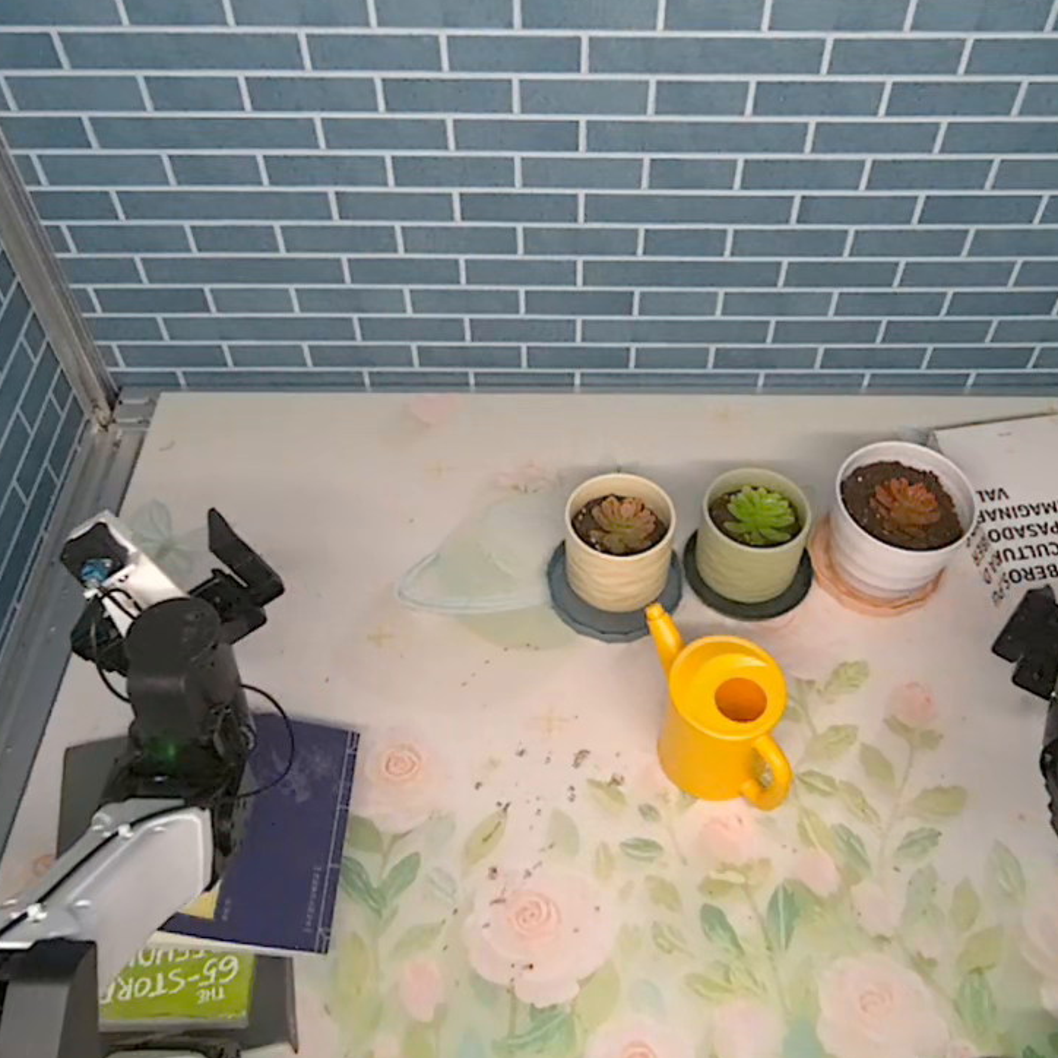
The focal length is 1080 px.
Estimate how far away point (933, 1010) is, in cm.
82.5
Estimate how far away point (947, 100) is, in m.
0.991
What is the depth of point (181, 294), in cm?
115.8
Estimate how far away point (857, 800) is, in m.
0.927
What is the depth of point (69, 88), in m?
0.982
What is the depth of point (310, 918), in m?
0.801
